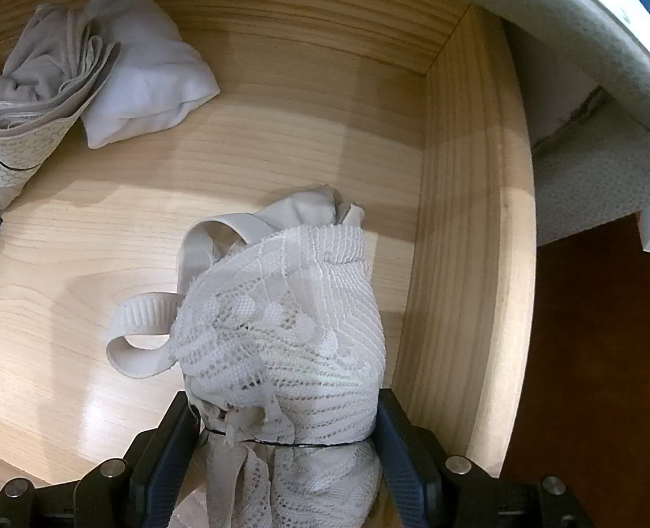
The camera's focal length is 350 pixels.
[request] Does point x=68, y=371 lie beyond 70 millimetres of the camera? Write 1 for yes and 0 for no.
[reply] 1
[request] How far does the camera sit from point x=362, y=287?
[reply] 10.8 centimetres.
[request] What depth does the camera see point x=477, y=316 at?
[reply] 10.5 centimetres.
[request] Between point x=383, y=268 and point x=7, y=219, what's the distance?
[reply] 19.9 centimetres.
